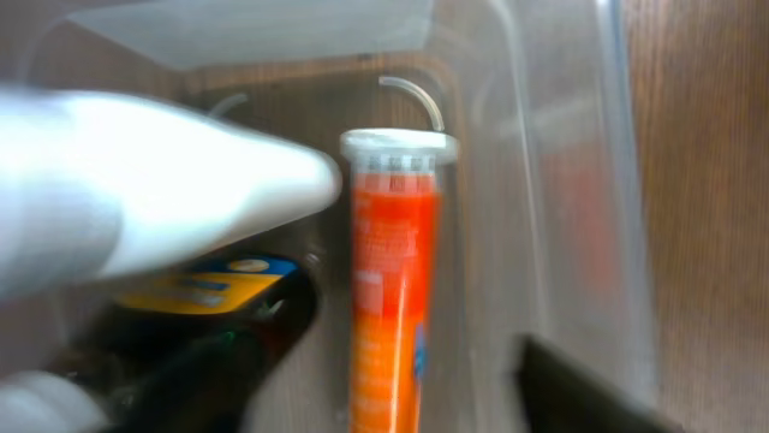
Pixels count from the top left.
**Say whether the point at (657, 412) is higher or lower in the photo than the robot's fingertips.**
lower

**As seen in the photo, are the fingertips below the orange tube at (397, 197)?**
yes

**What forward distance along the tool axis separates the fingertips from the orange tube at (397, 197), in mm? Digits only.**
42

